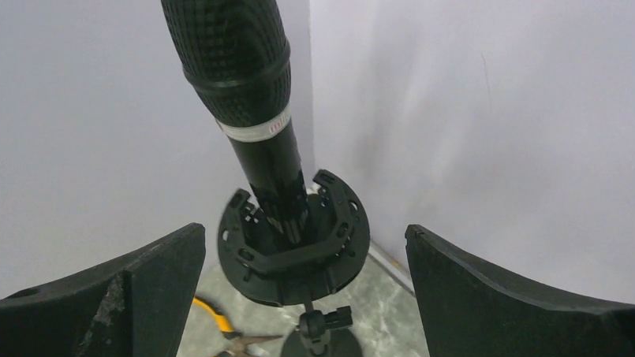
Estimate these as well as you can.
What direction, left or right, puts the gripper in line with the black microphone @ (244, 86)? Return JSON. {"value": "left"}
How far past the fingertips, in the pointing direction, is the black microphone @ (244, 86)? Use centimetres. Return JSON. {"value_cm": 3.4}
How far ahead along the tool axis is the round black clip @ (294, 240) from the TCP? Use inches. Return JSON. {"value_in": 1.8}
